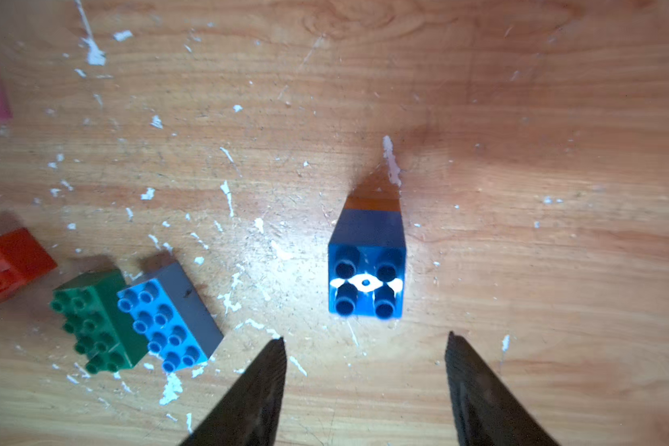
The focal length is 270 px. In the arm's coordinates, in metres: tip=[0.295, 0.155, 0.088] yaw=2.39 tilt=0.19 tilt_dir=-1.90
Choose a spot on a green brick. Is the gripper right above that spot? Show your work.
Green brick: at (110, 342)
Going straight down, the gripper lands at: (371, 319)
Error right in the image ~ -0.178 m
Error up in the image ~ -0.063 m
Image right, in the arm's axes = (cos(yaw), sin(yaw)) = (cos(2.39), sin(2.39)) = (-0.731, 0.683)
Image up, in the arm's axes = (-sin(yaw), cos(yaw)) = (-0.683, -0.731)
Move = error right * image right + error up * image up = -0.178 * (-0.731, 0.683) + (-0.063) * (-0.683, -0.731) = (0.173, -0.076) m
New position = tip + move = (0.295, 0.155) + (0.173, -0.076) = (0.468, 0.079) m
Distance to move = sqrt(0.173**2 + (-0.076)**2) = 0.189 m
Lined up (within 0.02 m)? 0.189 >= 0.02, so no
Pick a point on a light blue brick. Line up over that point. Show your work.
Light blue brick: at (161, 300)
Going straight down, the gripper lands at: (371, 319)
Error right in the image ~ -0.135 m
Error up in the image ~ -0.031 m (measured parallel to the ground, though from here the point appears above the landing spot)
Image right, in the arm's axes = (cos(yaw), sin(yaw)) = (cos(2.39), sin(2.39)) = (-0.731, 0.683)
Image up, in the arm's axes = (-sin(yaw), cos(yaw)) = (-0.683, -0.731)
Move = error right * image right + error up * image up = -0.135 * (-0.731, 0.683) + (-0.031) * (-0.683, -0.731) = (0.120, -0.070) m
New position = tip + move = (0.295, 0.155) + (0.120, -0.070) = (0.415, 0.085) m
Distance to move = sqrt(0.120**2 + (-0.070)**2) = 0.139 m
Lined up already (within 0.02 m)? 0.139 >= 0.02, so no
